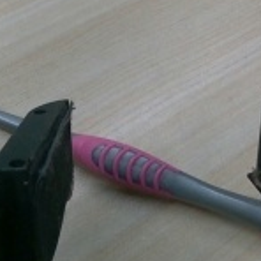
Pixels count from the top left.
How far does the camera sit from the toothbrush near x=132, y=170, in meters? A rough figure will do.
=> ~0.13m.
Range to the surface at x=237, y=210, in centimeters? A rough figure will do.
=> ~13cm.
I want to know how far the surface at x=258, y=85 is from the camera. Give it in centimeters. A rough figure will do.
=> ~16cm.
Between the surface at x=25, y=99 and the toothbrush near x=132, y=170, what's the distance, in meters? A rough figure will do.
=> ~0.05m.
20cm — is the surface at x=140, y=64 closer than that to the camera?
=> Yes.
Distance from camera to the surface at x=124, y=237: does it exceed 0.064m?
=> Yes.
